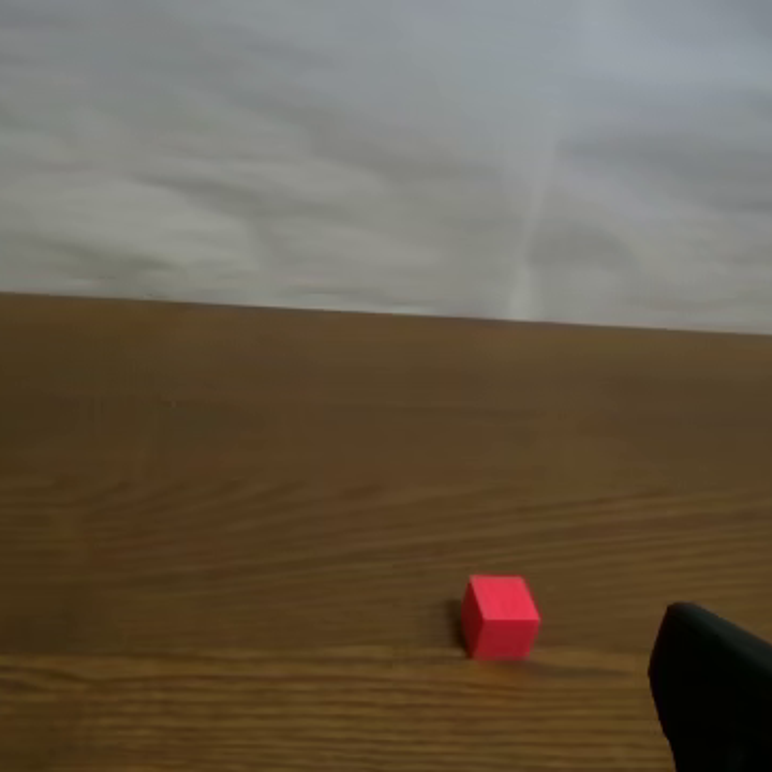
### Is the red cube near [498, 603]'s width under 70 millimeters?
Yes.

